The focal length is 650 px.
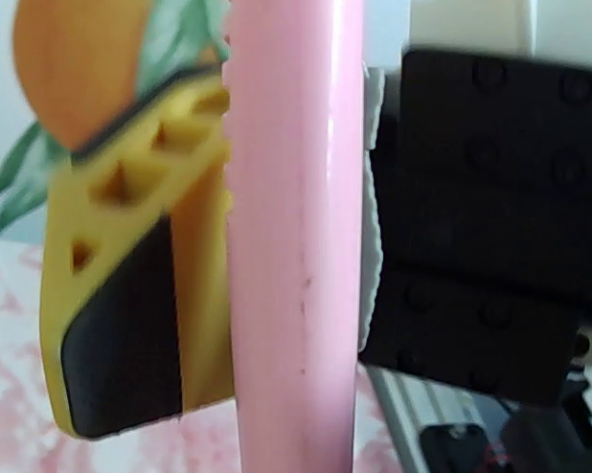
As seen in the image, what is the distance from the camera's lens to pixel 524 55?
11.1 cm

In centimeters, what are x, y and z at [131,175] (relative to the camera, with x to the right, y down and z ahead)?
(-2.4, -0.9, 9.2)

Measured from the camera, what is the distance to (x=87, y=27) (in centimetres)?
45.3

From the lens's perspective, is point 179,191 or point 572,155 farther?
point 572,155

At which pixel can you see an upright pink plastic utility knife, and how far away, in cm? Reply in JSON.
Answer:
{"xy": [291, 148], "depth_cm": 5.5}

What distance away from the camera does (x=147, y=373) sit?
0.081 meters

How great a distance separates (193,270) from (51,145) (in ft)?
1.552

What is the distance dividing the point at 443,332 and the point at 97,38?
1.373 feet

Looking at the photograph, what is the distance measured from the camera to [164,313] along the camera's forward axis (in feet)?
0.270

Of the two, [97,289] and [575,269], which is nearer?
[97,289]

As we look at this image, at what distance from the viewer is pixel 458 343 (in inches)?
4.93

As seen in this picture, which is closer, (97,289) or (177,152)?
(97,289)

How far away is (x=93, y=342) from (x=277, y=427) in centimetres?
2.5

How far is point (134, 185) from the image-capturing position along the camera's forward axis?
0.092m

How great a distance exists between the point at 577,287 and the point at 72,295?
88 mm

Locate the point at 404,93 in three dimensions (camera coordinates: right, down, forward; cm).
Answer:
(2.0, -2.7, 11.7)

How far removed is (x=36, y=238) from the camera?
1.834 feet

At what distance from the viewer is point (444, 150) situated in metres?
0.117
